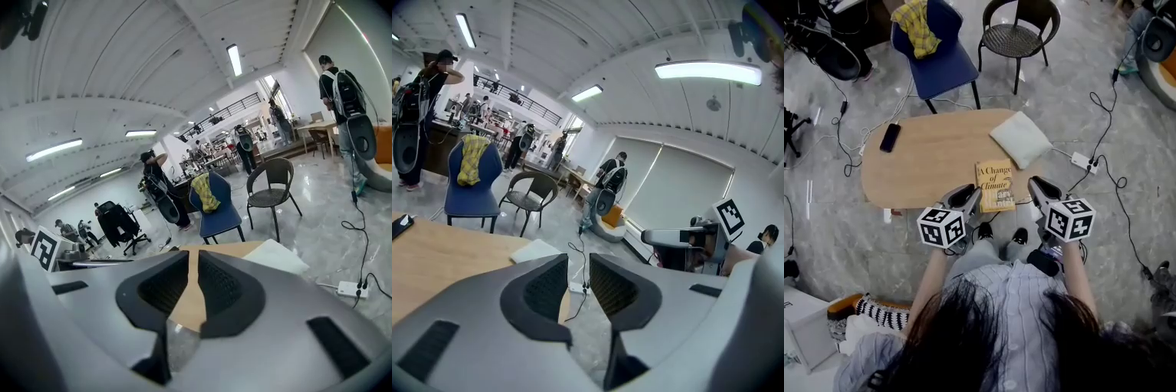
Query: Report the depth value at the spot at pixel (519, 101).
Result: 335 cm
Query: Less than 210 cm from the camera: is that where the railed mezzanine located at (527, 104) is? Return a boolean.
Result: False
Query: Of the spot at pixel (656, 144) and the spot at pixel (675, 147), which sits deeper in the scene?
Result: The spot at pixel (656, 144)
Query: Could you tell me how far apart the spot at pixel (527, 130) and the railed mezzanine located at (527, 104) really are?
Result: 264 cm
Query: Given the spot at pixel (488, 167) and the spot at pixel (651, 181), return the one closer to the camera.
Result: The spot at pixel (488, 167)
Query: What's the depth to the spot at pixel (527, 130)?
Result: 233 cm
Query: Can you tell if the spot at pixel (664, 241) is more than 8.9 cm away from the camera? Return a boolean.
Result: True
